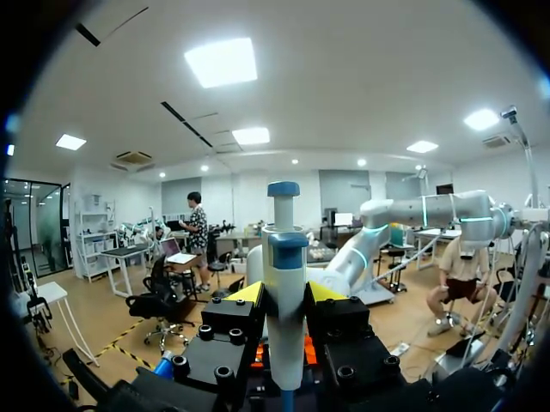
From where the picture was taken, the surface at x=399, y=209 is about 0.52 m away.
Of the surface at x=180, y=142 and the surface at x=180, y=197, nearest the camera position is the surface at x=180, y=142.
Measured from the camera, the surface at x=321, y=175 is 5.42 m away.
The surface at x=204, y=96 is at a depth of 1.64 m.
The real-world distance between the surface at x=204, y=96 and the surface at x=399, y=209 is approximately 2.19 m.
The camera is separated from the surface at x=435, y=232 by 2.55 m.
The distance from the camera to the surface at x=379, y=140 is 3.15 m.
